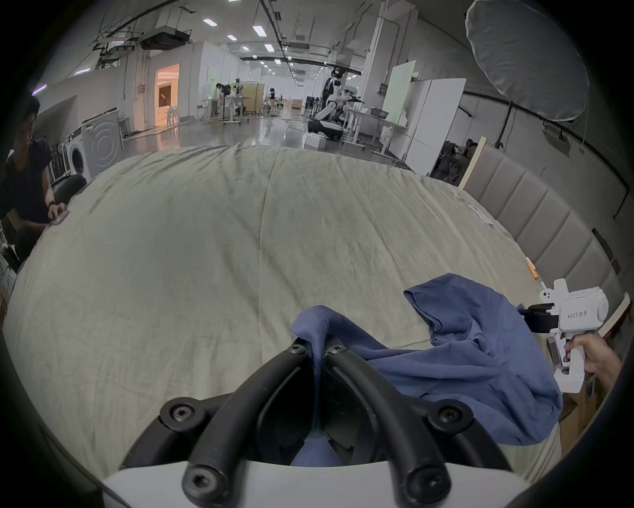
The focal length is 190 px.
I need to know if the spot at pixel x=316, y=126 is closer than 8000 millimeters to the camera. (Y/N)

Y

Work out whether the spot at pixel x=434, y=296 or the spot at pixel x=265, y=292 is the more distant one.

the spot at pixel x=434, y=296

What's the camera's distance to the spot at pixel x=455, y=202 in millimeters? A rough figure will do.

653 millimeters

